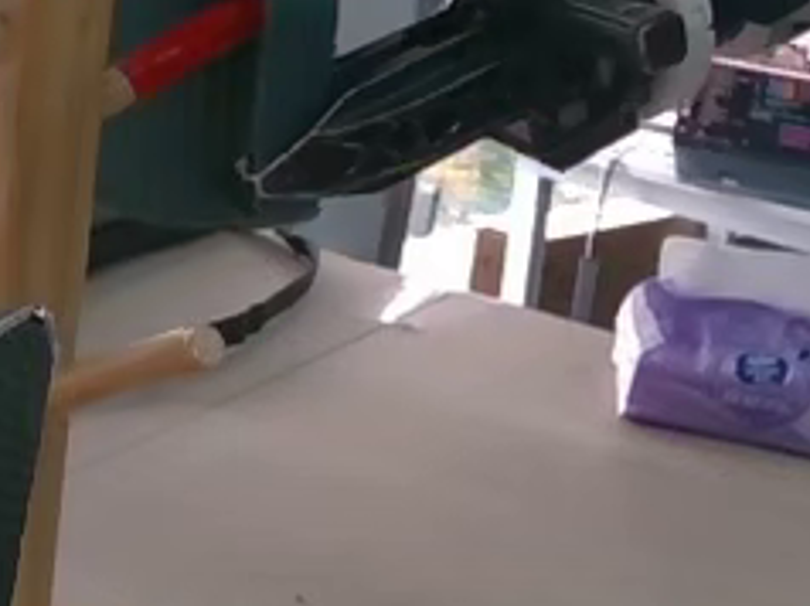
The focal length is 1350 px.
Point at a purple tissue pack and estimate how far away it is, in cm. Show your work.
Location: (753, 372)
Opposite edges: (740, 439), (767, 306)
Apparent size = √((767 − 740)² + (439 − 306)²) = 136 px
True size ≈ 6.7 cm
Depth = focal length × true size ÷ apparent size = 1350 × 6.7 ÷ 136 = 66.5 cm
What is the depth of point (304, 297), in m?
0.769
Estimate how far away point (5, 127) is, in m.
0.265
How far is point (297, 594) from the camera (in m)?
0.435
